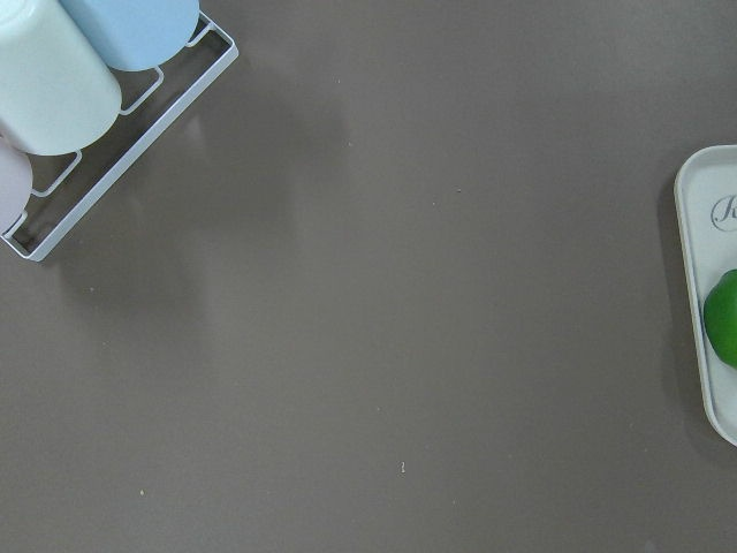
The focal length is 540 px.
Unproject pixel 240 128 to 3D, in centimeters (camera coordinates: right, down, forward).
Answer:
(-10.0, -11.7, 41.6)

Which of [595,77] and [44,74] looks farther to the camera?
[595,77]

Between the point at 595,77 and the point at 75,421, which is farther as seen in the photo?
the point at 595,77

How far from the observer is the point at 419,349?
39.1 cm

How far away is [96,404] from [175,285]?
0.339ft

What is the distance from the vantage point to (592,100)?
414 mm

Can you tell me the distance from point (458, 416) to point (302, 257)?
0.535 ft

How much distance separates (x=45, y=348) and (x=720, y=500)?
1.634 ft

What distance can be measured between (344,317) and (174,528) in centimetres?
19.1

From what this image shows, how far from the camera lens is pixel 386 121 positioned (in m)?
0.414

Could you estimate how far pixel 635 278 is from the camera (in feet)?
1.297

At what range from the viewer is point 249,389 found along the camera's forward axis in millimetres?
389

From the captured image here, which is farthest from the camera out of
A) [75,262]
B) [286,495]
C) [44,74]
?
[75,262]

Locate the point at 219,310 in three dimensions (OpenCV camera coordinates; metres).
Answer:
(-0.111, 0.023, 0.398)

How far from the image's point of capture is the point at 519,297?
0.395 metres

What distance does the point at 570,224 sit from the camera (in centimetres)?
40.2

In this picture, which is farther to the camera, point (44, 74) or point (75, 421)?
point (75, 421)

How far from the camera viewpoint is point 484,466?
38.0cm

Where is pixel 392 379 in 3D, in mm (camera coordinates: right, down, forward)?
(17, 73, 389)

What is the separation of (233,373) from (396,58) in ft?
0.895

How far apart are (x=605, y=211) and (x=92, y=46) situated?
1.187ft

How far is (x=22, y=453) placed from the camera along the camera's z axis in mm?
386

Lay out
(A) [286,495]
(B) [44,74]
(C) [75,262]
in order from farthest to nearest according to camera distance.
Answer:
(C) [75,262], (A) [286,495], (B) [44,74]
